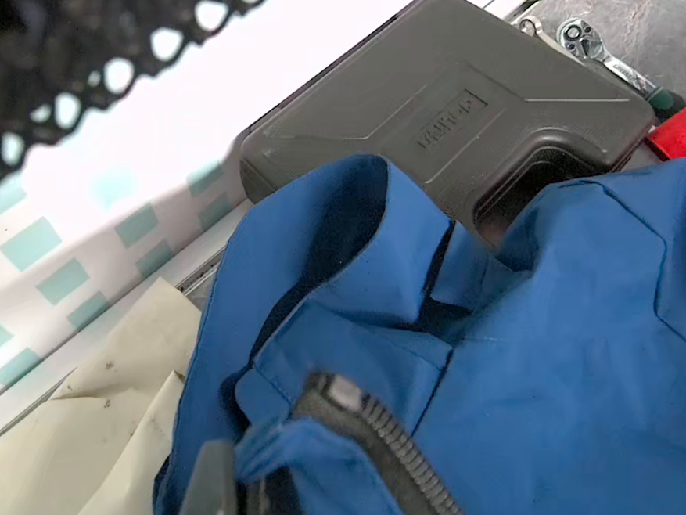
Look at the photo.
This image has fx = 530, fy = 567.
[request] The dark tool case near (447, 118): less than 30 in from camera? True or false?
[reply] true
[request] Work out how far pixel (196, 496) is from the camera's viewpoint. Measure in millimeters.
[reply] 82
